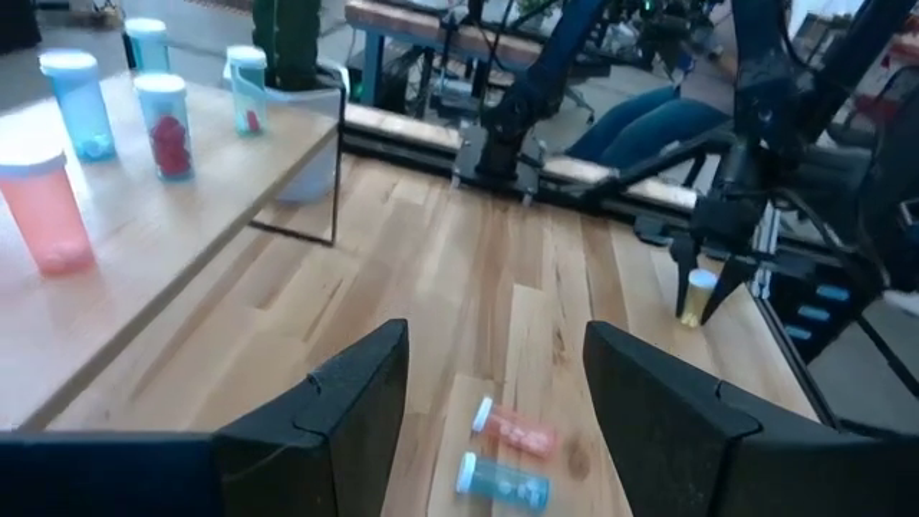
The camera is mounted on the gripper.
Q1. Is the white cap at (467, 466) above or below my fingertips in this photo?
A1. The white cap at (467, 466) appears below the fingertips in the photo.

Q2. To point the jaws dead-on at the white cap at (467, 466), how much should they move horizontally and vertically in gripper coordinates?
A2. To line the gripper up with the white cap at (467, 466) in its own frame, it should move 0.007 m to the left and 0.186 m down.

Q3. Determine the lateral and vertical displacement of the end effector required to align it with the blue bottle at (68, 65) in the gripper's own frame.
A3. To center the blue bottle at (68, 65) on the tool axis, the gripper moves 0.241 m to the left and 0.072 m up.

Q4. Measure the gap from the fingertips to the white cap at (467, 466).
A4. From the fingertips, the distance to the white cap at (467, 466) comes to 0.243 m.

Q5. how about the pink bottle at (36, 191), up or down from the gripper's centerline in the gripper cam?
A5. In image space, the end effector points at the pink bottle at (36, 191) after moving up.

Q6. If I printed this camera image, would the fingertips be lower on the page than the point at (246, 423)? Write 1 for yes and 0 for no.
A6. 0.

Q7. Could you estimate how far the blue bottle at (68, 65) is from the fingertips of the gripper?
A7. The blue bottle at (68, 65) sits 0.318 m from the gripper's fingertips.

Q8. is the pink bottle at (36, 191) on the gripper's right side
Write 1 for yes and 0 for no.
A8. 0

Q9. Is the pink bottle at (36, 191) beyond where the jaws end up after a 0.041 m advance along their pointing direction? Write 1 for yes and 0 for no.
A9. 1

